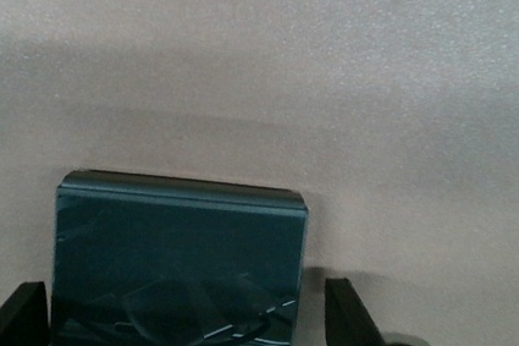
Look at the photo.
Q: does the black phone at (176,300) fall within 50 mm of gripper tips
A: yes
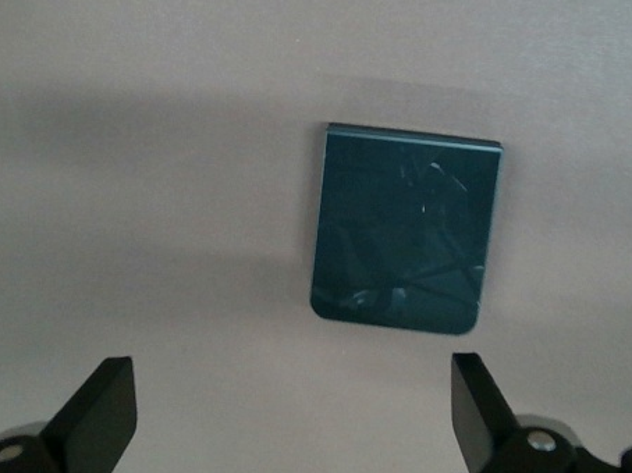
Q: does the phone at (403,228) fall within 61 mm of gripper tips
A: no
